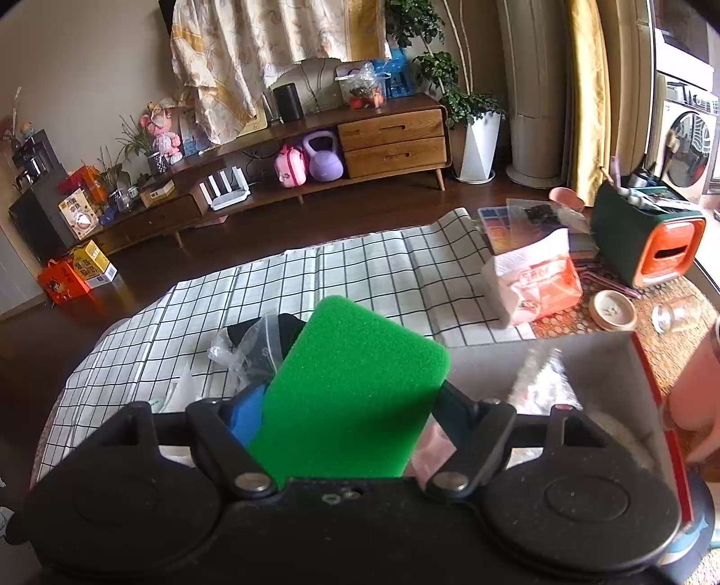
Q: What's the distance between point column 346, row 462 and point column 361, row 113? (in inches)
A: 65
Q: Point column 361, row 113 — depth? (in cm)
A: 143
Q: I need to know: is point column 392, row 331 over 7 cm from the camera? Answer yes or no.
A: Yes.
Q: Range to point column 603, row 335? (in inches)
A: 10
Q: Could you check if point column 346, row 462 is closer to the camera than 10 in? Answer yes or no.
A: Yes.
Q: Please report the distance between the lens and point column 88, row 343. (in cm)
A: 144
